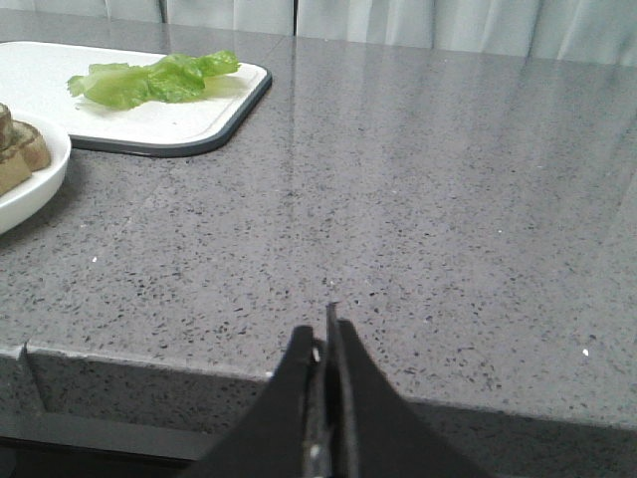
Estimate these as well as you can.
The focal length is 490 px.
So how far away from us is the plate at (30, 189) in this picture?
Answer:
25.1cm
Need depth of the spot at pixel (421, 308) from the camera.
Answer:
22.4cm
The spot at pixel (499, 436): less than 11cm from camera? Reply YES or NO.
Answer:
NO
Distance from camera: which is greater, the spot at pixel (464, 211) or the spot at pixel (232, 286)?
Answer:
the spot at pixel (464, 211)
How much farther into the scene does the spot at pixel (250, 86) lie than the spot at pixel (188, 411)?
Answer:
28.1cm
